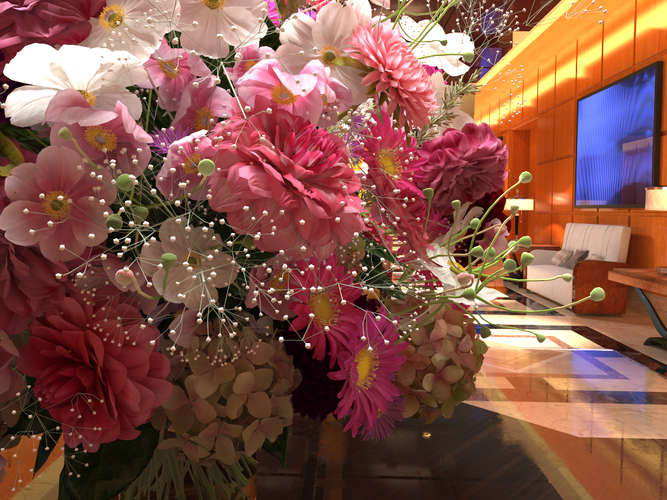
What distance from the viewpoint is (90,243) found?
335 millimetres

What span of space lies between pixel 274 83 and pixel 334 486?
0.49 metres

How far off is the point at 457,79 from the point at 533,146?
7.30ft

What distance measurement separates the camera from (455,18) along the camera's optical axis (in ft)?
21.8

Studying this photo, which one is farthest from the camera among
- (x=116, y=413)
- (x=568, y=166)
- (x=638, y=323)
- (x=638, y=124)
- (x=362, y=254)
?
(x=568, y=166)

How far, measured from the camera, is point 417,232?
0.48 meters

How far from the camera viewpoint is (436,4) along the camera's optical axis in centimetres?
620

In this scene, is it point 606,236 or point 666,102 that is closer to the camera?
point 666,102

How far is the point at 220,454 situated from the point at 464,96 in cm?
1612

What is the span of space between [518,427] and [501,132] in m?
11.5

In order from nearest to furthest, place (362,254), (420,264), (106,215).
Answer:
(106,215) < (420,264) < (362,254)

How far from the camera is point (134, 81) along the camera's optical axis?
365 mm

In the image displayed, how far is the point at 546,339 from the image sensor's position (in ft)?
15.9

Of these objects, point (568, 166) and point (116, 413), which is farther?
point (568, 166)

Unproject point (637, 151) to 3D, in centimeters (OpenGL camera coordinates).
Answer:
(321, 80, -609)

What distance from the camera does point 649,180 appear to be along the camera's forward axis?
5826 mm

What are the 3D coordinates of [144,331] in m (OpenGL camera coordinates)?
(-0.12, -0.07, -0.38)

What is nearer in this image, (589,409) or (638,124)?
(589,409)

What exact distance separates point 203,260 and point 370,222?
469mm

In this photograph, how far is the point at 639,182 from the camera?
6.02 metres

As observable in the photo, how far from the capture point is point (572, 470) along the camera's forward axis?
72 cm

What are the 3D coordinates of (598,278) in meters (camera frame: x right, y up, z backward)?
(2.70, -0.52, -5.89)

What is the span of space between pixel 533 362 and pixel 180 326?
1009 millimetres
